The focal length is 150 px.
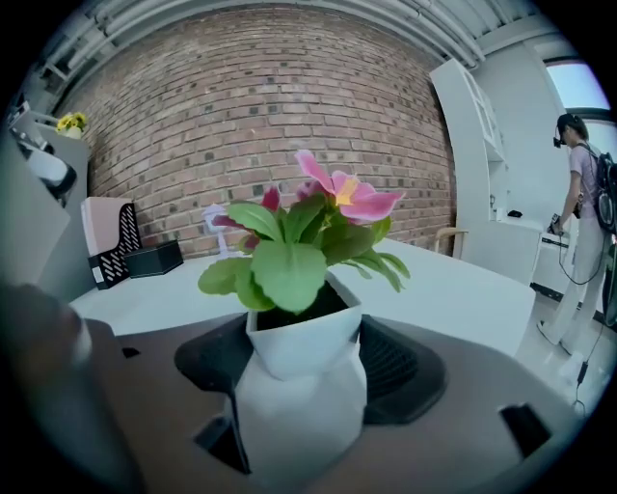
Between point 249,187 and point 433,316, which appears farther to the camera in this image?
point 249,187

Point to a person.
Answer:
(586, 211)

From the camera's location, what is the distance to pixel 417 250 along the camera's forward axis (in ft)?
1.107

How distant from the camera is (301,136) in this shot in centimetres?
52.7

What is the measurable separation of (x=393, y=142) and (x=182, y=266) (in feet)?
3.691

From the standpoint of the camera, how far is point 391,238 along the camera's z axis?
0.727 metres

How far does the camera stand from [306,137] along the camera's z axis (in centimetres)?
53.3

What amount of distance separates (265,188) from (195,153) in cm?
34.3

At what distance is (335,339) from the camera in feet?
0.221

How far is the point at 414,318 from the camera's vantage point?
13.9 centimetres

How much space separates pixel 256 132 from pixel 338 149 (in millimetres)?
355

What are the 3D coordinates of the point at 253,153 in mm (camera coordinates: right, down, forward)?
(-230, -358, 503)

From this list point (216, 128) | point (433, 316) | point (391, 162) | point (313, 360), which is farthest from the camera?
point (391, 162)

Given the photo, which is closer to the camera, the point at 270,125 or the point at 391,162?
the point at 270,125

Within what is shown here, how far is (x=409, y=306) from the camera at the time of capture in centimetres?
16.1

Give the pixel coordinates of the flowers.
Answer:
[323, 217]

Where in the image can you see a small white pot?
[301, 386]

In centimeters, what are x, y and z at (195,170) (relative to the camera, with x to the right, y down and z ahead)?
(-46.8, -29.8, 45.9)

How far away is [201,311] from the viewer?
0.194 meters

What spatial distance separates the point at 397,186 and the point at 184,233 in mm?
1042
